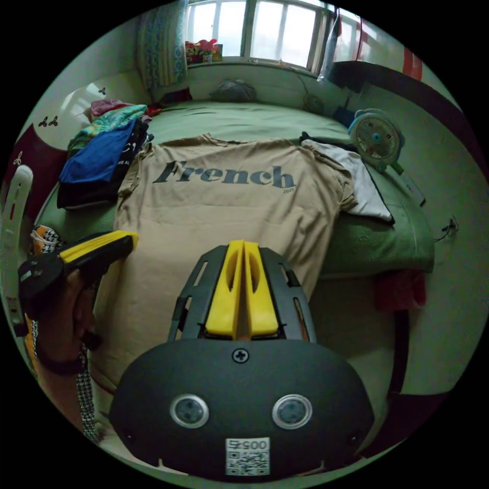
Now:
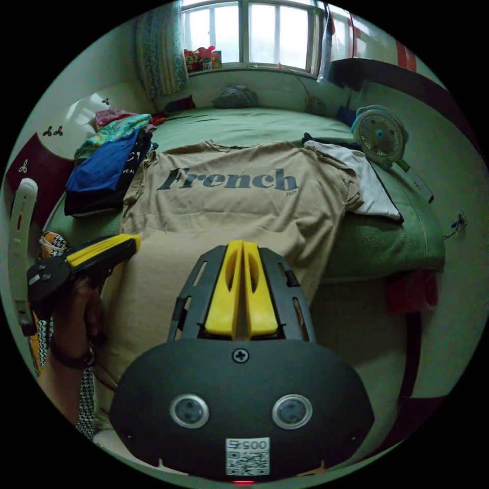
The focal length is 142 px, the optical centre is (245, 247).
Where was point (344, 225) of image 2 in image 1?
[337, 224]
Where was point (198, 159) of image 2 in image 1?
[196, 152]
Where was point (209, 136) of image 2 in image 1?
[207, 129]
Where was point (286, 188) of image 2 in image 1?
[283, 185]
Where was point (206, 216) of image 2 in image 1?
[204, 210]
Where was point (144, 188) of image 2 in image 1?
[139, 180]
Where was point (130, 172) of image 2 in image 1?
[125, 164]
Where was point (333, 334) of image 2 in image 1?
[323, 329]
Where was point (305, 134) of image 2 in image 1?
[303, 132]
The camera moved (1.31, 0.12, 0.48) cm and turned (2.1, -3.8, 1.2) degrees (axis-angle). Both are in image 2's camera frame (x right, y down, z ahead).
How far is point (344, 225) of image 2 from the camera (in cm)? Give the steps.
Same point in image 1: (337, 224)
Lens distortion: too large to triangulate
Depth ≈ 26.8 cm
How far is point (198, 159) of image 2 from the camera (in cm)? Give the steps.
Same point in image 1: (196, 152)
Lens distortion: too large to triangulate
Depth ≈ 39.6 cm
